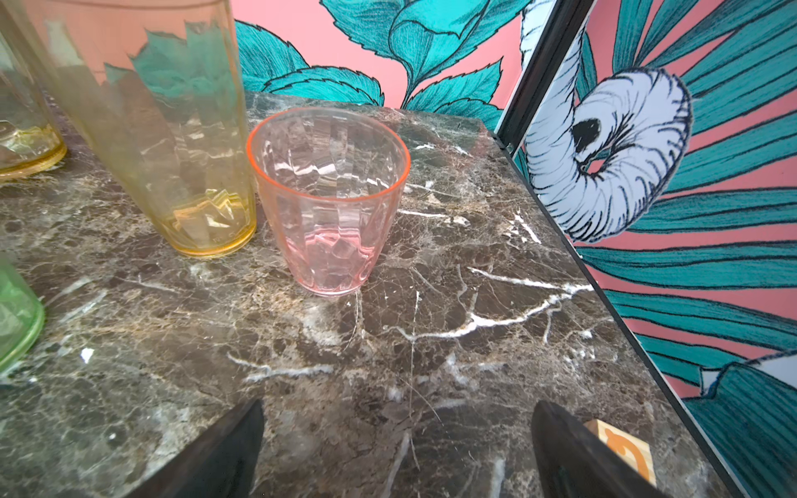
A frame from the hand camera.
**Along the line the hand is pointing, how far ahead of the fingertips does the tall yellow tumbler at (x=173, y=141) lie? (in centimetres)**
Around 8.0 cm to go.

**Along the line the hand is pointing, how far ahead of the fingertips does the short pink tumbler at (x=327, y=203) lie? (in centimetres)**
Around 6.0 cm to go.

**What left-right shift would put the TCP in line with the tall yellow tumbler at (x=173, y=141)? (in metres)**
Approximately 0.108 m to the left.

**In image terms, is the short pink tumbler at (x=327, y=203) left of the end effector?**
yes

